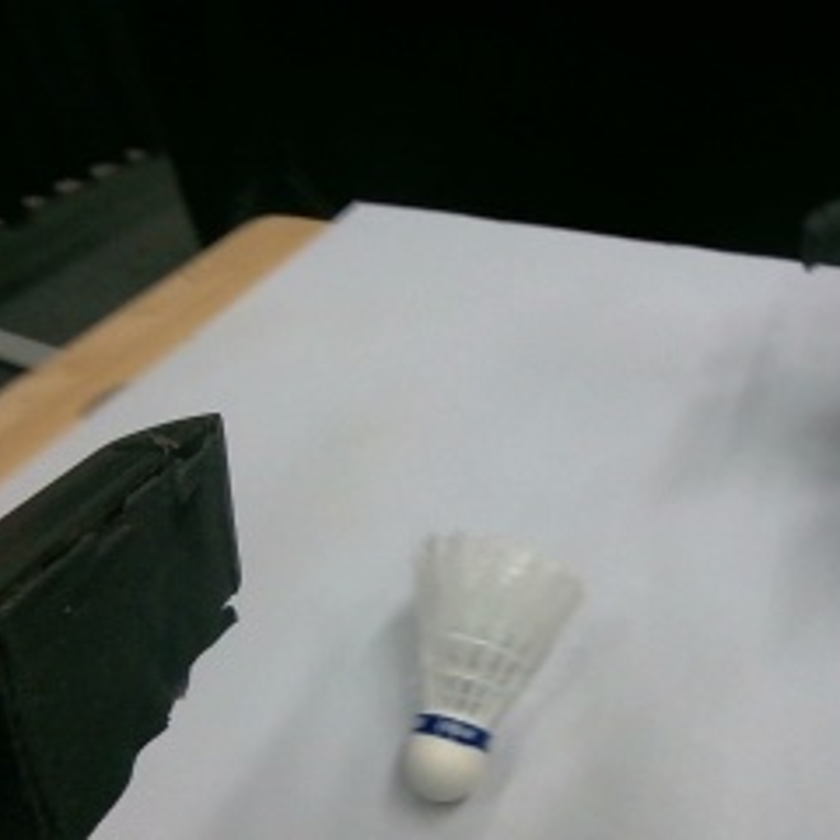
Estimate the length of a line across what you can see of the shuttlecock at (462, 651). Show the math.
Real span ≈ 7.7 cm
Edges: (403, 771), (514, 548)
Apparent span = √((514 - 403)² + (771 - 548)²) = 249 px
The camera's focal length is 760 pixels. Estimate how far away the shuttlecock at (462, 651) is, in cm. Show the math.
Distance = focal length × real span / apparent span = 760 × 7.7 / 249 = 23.5 cm
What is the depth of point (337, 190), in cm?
114.6
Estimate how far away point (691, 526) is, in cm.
33.2
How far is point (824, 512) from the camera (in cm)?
33.5
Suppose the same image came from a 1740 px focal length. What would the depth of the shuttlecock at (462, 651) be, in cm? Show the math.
Distance = focal length × real span / apparent span = 1740 × 7.7 / 249 = 53.8 cm
